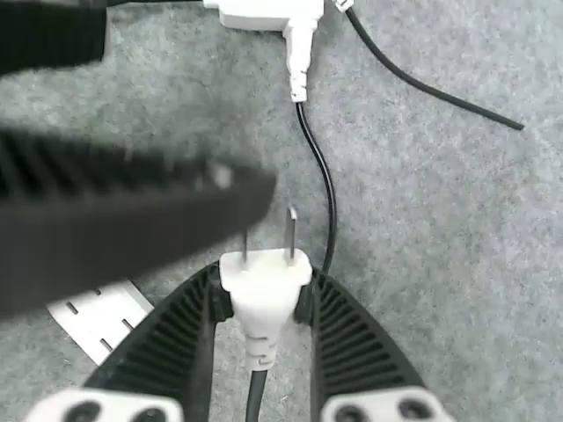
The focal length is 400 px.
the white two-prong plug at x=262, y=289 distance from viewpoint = 10.5 cm
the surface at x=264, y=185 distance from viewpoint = 7.1 cm
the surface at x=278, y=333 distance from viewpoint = 11.7 cm
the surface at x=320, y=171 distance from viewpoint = 21.6 cm
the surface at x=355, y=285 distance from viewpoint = 21.9 cm
